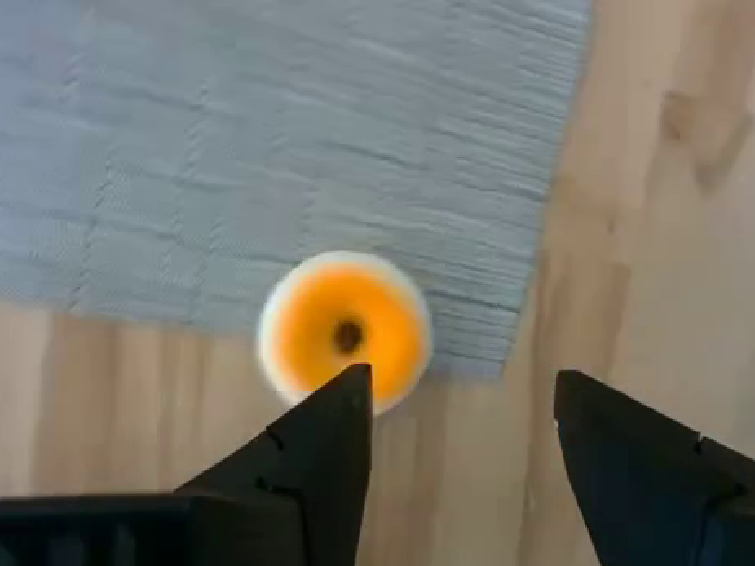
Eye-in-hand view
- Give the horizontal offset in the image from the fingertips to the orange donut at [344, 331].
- Left 1.4 inches
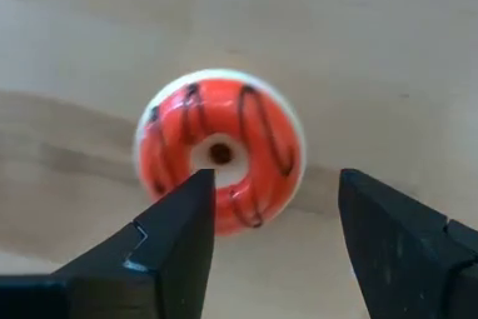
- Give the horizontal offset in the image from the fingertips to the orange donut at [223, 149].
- Left 0.7 inches
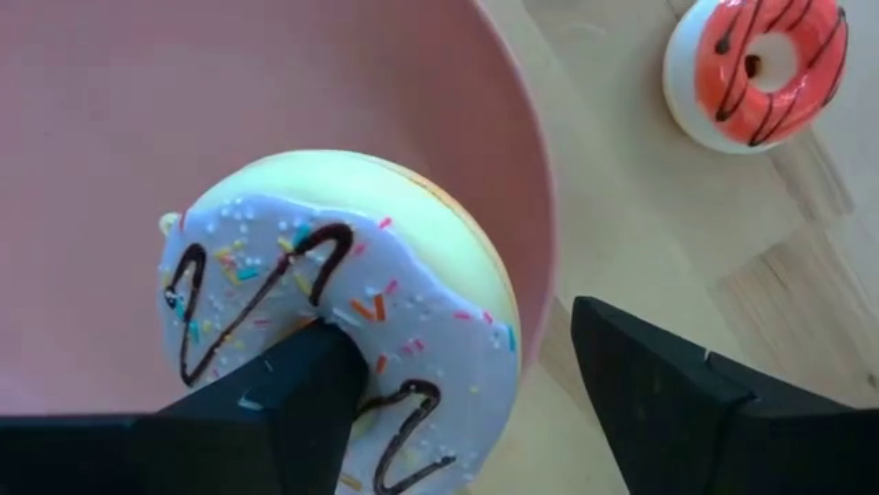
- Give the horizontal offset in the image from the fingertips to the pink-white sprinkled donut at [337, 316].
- Left 1.1 inches
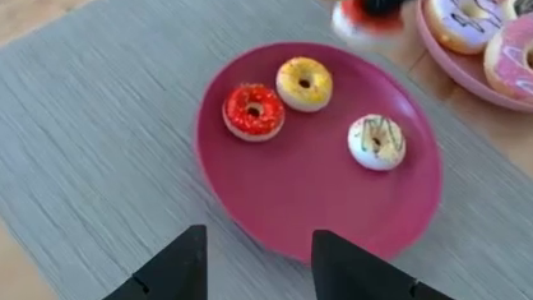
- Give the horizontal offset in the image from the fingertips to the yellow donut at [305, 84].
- Right 2.3 inches
